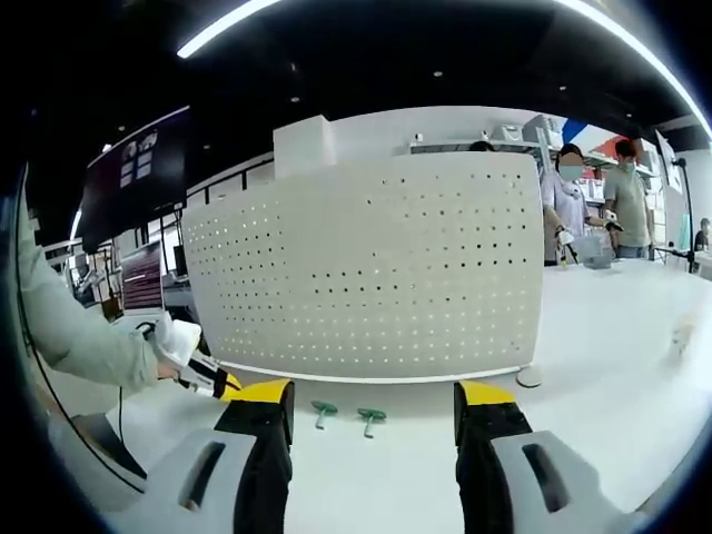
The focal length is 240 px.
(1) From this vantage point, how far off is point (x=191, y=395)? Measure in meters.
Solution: 0.337
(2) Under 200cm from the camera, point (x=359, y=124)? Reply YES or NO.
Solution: NO
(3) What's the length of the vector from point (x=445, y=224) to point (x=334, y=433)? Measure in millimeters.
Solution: 338
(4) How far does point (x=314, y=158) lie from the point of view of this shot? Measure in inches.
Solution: 101.6
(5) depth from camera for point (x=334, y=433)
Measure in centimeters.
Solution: 27.6
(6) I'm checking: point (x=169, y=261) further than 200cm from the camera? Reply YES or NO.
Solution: YES
